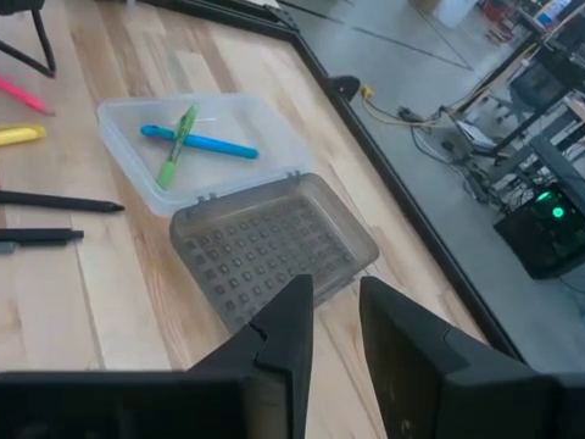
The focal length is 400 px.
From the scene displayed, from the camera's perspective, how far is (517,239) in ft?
8.865

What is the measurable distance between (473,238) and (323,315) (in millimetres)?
2484

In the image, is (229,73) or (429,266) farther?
(229,73)

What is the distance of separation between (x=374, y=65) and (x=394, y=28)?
54.44 inches

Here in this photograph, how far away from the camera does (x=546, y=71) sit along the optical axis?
305.5 cm

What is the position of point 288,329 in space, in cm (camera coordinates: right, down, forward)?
(-0.1, 2.0, 7.2)

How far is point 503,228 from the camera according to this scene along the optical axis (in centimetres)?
277.1

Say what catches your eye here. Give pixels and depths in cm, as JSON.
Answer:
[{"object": "green light", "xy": [557, 211], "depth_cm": 252.9}]

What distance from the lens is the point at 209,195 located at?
1.238 feet

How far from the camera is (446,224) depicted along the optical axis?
2.527 m

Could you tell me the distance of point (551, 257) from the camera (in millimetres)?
2554

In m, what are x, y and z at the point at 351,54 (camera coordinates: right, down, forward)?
(0.523, -1.452, 3.464)

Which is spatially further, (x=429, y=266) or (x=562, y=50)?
(x=562, y=50)

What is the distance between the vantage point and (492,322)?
51.7 centimetres

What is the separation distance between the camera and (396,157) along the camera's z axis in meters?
2.747

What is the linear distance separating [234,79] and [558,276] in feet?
9.381

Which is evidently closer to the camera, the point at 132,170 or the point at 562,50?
the point at 132,170

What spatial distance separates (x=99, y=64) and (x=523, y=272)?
286.9 cm
